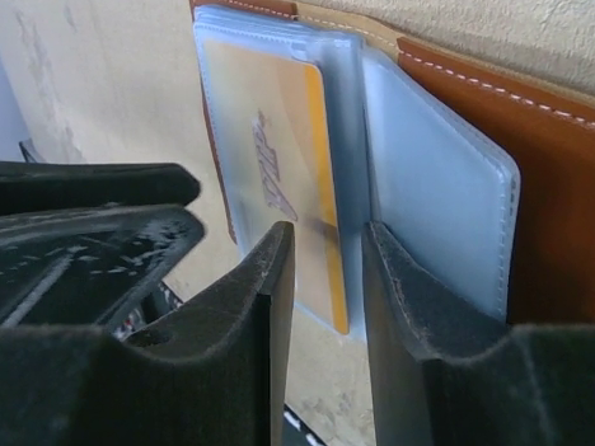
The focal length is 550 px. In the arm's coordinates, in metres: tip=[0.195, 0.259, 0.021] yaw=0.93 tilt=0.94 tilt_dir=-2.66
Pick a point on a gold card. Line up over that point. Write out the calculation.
Gold card: pixel (273, 153)
Going straight down, the gripper lands at: (332, 228)
Gap right in the image: about -0.025 m
Gap up in the image: about 0.014 m
Image right, in the arm's axes = (cos(yaw), sin(yaw)) = (cos(0.93), sin(0.93)) = (0.598, 0.802)
Image up, in the arm's axes = (-sin(yaw), cos(yaw)) = (-0.802, 0.598)
Move = gap right * image right + gap up * image up = -0.025 * (0.598, 0.802) + 0.014 * (-0.802, 0.598) = (-0.026, -0.012) m
Goal = tip + move = (0.195, 0.259) + (-0.026, -0.012) = (0.169, 0.247) m
Length of the move = sqrt((-0.026)^2 + (-0.012)^2) = 0.029 m
Lined up already (within 0.02 m)? 0.029 >= 0.02, so no
